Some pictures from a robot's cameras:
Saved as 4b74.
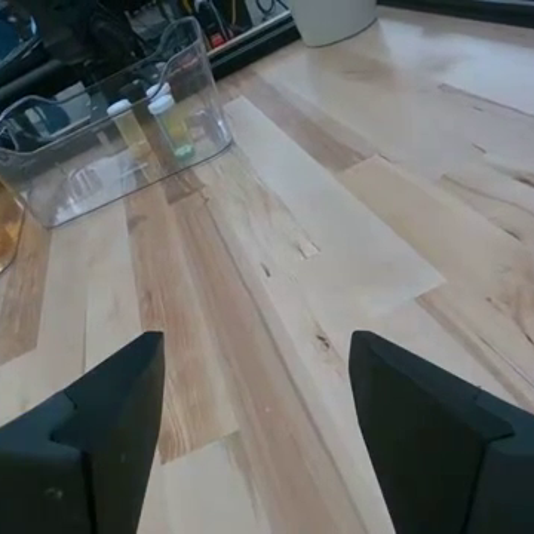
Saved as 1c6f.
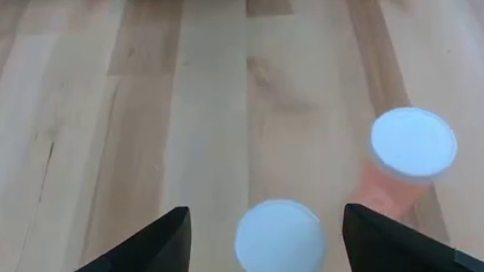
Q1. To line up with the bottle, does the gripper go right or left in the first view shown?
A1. left

